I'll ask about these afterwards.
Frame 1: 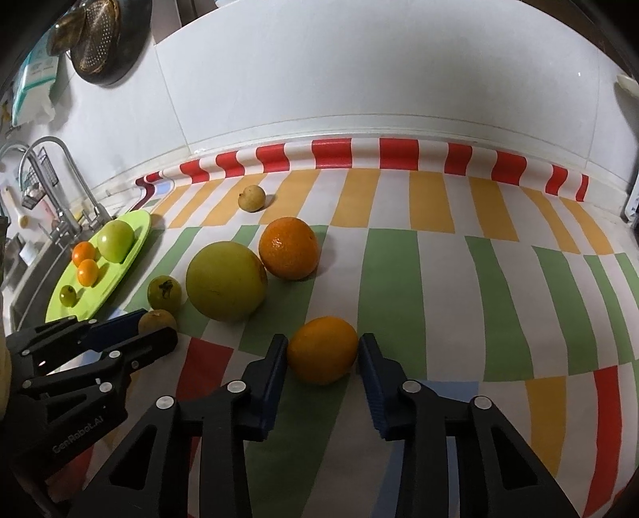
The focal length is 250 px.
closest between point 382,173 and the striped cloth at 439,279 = striped cloth at 439,279
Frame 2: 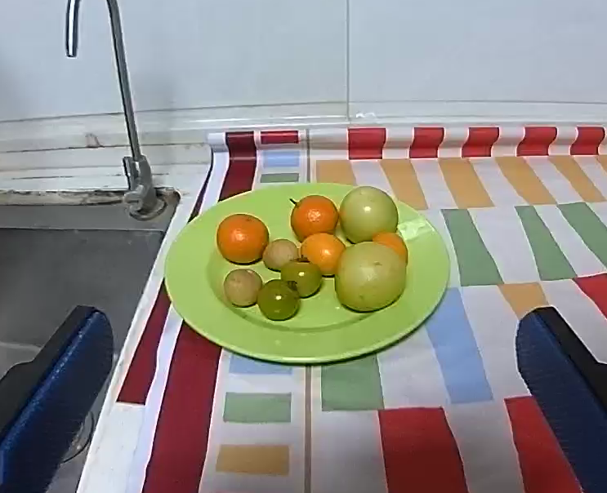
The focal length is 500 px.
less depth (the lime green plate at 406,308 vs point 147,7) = lime green plate at 406,308
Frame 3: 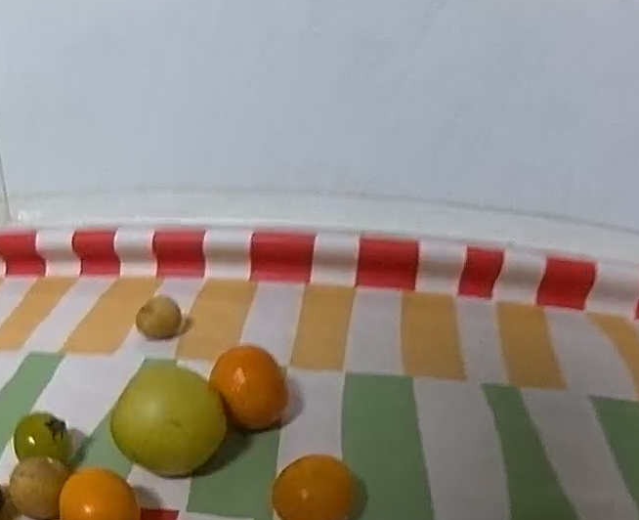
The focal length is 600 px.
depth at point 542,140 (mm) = 408
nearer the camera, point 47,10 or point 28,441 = point 28,441
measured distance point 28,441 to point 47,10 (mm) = 313
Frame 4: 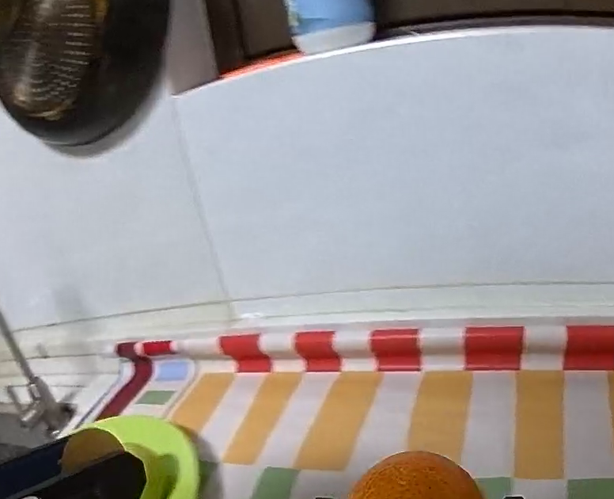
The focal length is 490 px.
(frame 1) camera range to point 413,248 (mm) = 170
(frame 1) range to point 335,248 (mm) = 182
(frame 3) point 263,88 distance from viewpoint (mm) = 408
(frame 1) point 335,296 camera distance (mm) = 153
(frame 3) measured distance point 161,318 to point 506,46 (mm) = 291
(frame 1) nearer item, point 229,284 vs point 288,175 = point 229,284
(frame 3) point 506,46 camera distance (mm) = 385
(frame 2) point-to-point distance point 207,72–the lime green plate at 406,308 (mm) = 345
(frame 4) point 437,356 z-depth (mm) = 354
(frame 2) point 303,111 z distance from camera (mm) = 550
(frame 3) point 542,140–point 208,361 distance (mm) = 277
